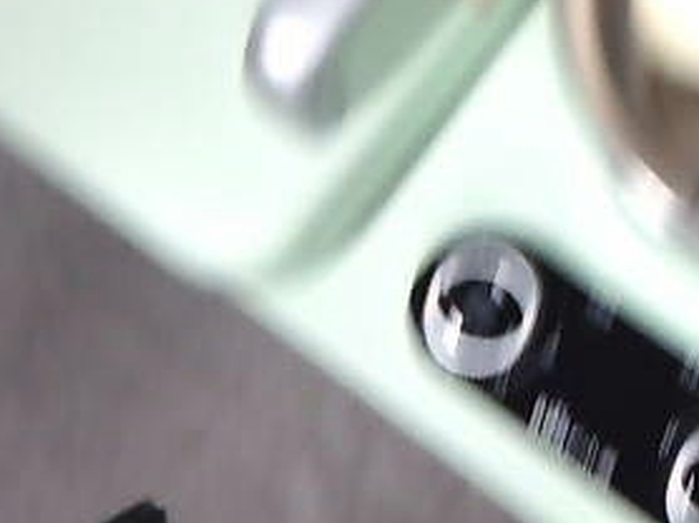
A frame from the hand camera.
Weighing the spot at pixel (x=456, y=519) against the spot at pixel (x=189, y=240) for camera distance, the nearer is the spot at pixel (x=189, y=240).
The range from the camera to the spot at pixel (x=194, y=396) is 16.3 in.
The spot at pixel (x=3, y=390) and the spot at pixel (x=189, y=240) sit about 5.6 in from each other.
